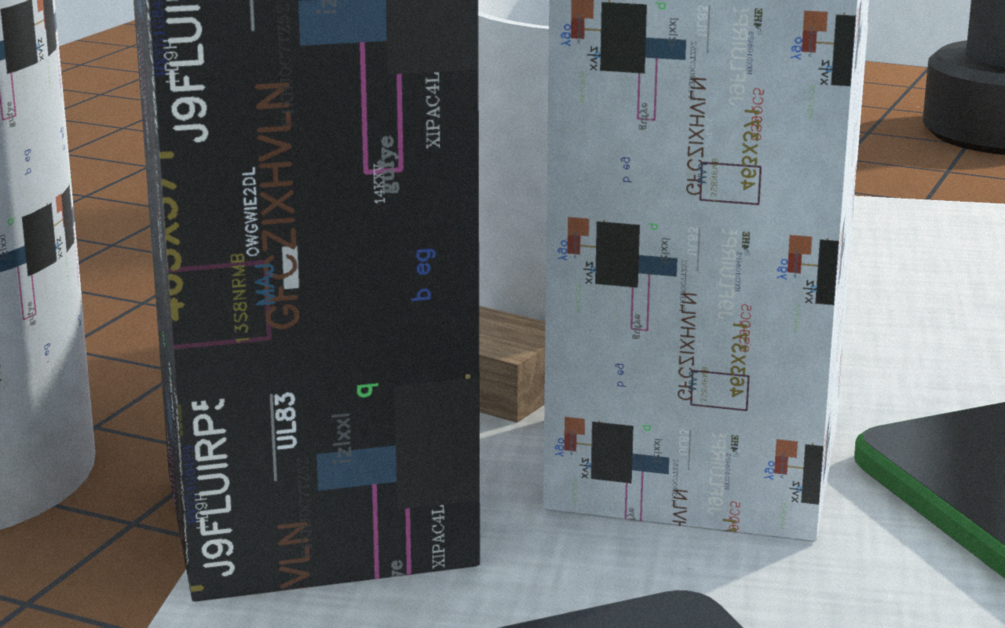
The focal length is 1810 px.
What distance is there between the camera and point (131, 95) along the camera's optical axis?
85.7cm

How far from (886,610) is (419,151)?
153mm

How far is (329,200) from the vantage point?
1.304ft

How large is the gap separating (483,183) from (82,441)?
14.4 centimetres

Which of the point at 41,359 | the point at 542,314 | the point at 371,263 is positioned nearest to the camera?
the point at 371,263

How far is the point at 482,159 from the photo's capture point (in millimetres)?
544

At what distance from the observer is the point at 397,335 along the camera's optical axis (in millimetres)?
413

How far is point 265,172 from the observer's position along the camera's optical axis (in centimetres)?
39.2

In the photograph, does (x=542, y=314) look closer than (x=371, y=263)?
No

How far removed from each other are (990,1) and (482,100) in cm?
31.9

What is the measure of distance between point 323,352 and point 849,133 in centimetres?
13.4

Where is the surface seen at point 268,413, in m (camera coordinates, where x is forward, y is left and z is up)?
(0.412, 0.054, -0.023)

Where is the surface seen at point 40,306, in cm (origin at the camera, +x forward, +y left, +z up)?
(45.4, 11.6, 0.2)

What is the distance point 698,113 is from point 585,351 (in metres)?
0.068

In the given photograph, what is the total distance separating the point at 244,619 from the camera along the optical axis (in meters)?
0.419

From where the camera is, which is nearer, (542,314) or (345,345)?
(345,345)

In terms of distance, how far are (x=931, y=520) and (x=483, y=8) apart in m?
0.220

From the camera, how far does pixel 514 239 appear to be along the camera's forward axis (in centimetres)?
54.2

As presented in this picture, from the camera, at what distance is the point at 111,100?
0.848 m

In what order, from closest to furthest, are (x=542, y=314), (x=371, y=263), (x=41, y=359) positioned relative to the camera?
1. (x=371, y=263)
2. (x=41, y=359)
3. (x=542, y=314)

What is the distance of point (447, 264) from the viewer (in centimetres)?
41.0

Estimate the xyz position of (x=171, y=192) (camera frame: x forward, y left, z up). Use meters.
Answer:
(0.388, 0.071, 0.026)
